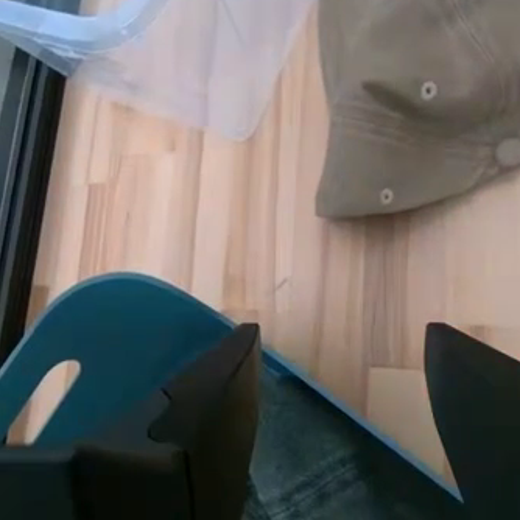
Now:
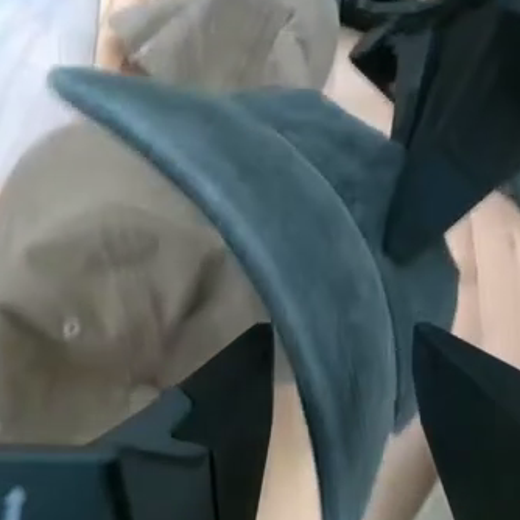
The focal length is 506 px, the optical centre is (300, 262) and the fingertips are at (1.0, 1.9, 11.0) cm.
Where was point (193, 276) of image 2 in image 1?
out of view
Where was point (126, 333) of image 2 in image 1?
[479, 85]
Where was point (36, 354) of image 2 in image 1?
[404, 124]
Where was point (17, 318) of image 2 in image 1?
[381, 91]
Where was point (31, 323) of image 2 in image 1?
[394, 93]
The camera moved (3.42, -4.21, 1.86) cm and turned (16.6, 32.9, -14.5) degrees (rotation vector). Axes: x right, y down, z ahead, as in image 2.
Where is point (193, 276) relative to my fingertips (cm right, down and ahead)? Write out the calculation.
Match in image 1: out of view, so can't triangulate
Depth by eye ≈ 26.8 cm
Right of the camera = (x - centre x) × depth / focal length = (193 - 300) × 26.8 / 506 = -5.7 cm
Down from the camera = (y - centre y) × depth / focal length = (276 - 262) × 26.8 / 506 = 0.7 cm
From the fingertips = (right, down, depth) - fingertips = (-5.7, 0.7, 26.8) - (1.0, 1.9, 11.0) = (-6.7, -1.2, 15.8) cm
Would closing now pinch that exact spot? no
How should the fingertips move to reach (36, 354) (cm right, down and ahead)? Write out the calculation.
Match in image 1: (404, 124)
Lens distortion: small
With the camera's turn undone = (404, 124) rotated by (-16.6, -32.9, 14.5) degrees = (119, 266)
Parallax in y = 266 - 354 = -88 px
Pixels from centre = 266 - 262 = 4 px
Depth = (focal length × move down - pixels from centre × move ahead) / parallax = (506 × (-4.21) - 4 × 1.86) / (-88) = (-2130.26 - 7.44) / (-88) = -2137.7 / (-88) = 24.3 cm
Right of the camera = (x - centre x) × depth / focal length = (36 - 300) × 24.3 / 506 = -12.7 cm
Down from the camera = (y - centre y) × depth / focal length = (354 - 262) × 24.3 / 506 = 4.4 cm
From the fingertips = (right, down, depth) - fingertips = (-12.7, 4.4, 24.3) - (1.0, 1.9, 11.0) = (-13.7, 2.5, 13.3) cm
Would closing now pinch that exact spot? no
